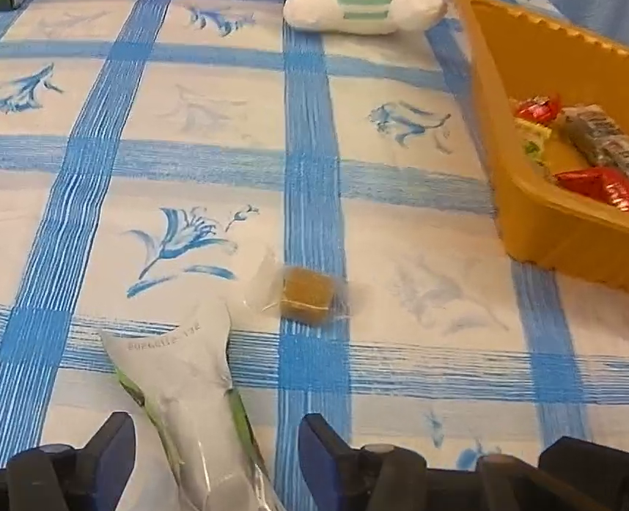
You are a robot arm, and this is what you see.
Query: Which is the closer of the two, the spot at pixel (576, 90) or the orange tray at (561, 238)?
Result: the orange tray at (561, 238)
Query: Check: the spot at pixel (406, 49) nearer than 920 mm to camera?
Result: yes
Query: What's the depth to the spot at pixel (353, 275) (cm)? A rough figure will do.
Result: ~25 cm
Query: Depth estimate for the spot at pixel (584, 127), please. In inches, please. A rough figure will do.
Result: ~13 in
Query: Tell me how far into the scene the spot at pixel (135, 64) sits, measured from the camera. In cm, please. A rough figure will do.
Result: ~33 cm
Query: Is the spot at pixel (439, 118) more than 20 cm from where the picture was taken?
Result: yes
